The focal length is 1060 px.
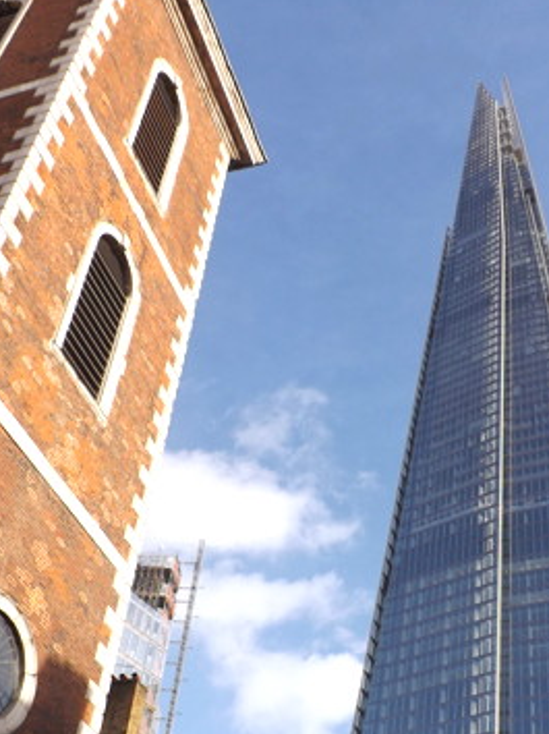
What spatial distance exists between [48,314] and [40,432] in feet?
6.44

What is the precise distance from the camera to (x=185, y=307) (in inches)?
856

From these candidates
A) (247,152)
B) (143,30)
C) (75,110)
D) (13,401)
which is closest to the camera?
(13,401)

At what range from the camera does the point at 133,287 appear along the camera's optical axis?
1962 centimetres

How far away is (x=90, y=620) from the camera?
16.3m

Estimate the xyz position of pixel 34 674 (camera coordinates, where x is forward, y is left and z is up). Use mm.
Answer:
(14463, 3323, -4249)

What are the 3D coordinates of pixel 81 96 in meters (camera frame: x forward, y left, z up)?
(19.26, 3.37, 4.70)

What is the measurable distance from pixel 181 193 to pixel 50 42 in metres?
4.04

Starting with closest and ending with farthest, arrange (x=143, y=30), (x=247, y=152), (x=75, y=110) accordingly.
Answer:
(x=75, y=110) → (x=143, y=30) → (x=247, y=152)

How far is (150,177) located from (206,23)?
204 inches

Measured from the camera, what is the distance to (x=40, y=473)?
50.7ft

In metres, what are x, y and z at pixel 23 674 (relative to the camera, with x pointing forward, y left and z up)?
(14.34, 3.43, -4.21)

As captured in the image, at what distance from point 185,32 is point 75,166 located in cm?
750

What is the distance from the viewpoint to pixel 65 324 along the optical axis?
55.6ft

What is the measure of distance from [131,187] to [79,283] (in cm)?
343

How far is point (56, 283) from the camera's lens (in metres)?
16.9

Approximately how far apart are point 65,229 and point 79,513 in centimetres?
463

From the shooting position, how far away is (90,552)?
16.6 meters

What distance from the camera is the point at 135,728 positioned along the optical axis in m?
26.2

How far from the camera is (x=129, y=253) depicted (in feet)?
64.5

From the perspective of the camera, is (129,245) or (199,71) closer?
(129,245)

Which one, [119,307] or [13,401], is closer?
[13,401]

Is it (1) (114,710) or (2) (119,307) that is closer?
(2) (119,307)
